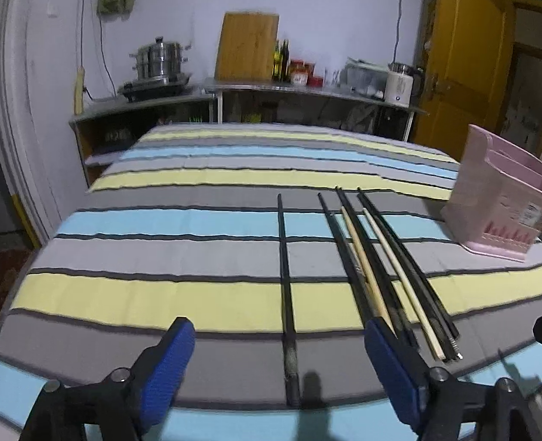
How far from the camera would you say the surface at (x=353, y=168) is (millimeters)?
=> Roughly 410 millimeters from the viewpoint.
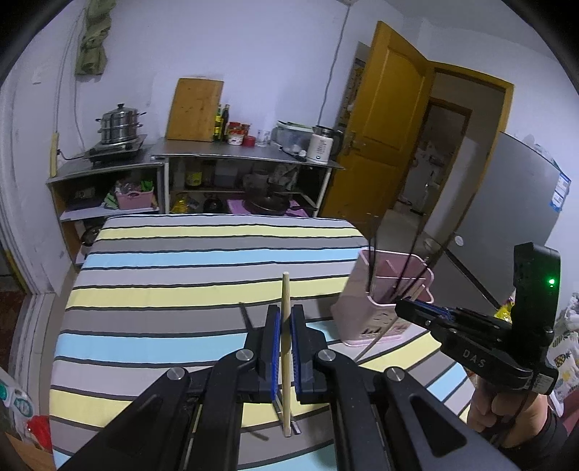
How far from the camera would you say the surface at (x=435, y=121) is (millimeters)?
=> Roughly 2495 millimeters from the viewpoint.
